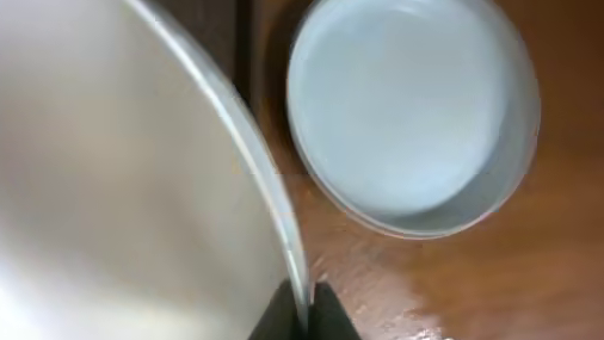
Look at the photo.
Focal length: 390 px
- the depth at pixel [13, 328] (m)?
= 0.144
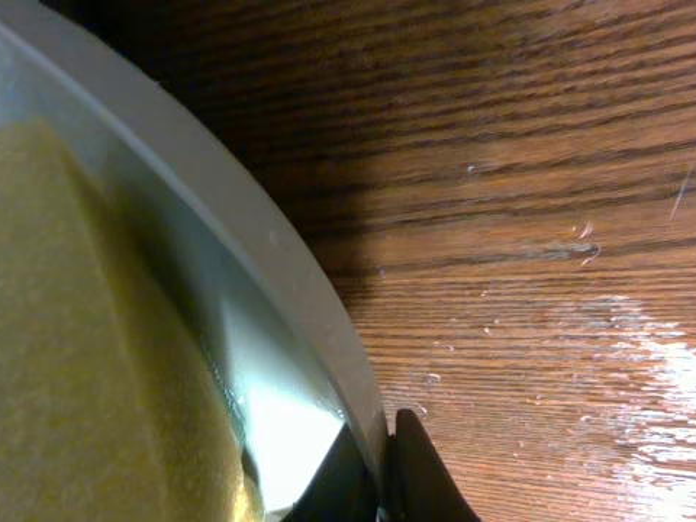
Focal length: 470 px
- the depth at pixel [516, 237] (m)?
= 0.091
